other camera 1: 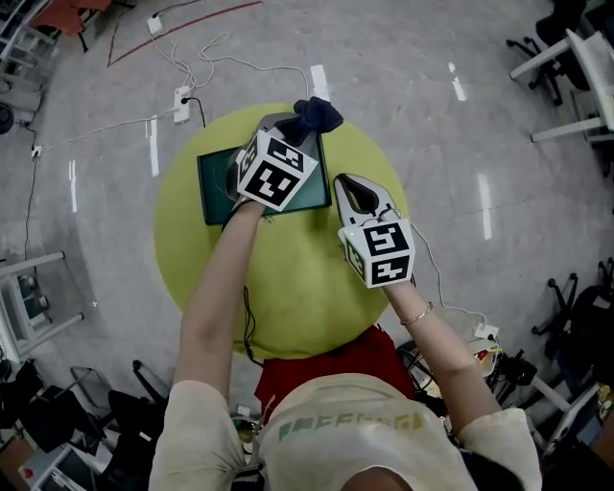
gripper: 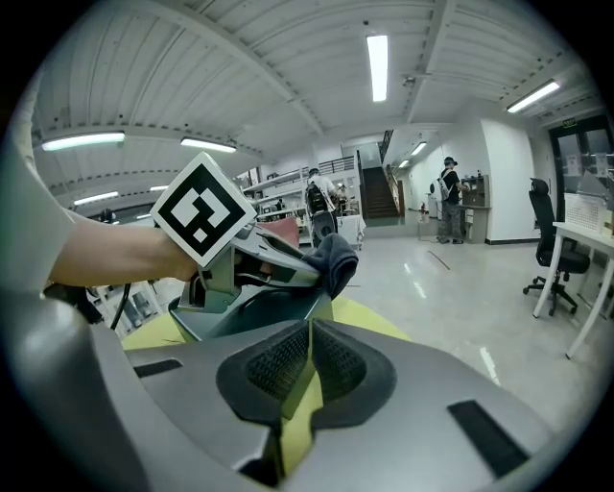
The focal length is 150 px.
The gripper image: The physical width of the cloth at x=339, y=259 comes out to 6 cm.
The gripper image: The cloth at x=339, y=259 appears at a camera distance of 19 cm.
